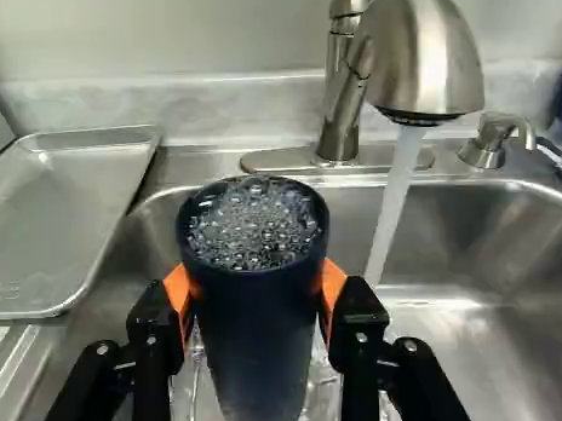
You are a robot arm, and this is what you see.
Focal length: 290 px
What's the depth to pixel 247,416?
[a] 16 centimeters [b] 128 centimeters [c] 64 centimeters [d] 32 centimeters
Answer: a
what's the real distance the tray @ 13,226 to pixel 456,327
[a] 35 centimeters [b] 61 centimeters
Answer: b
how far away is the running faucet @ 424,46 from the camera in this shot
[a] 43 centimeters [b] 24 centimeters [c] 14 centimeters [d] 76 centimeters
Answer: c
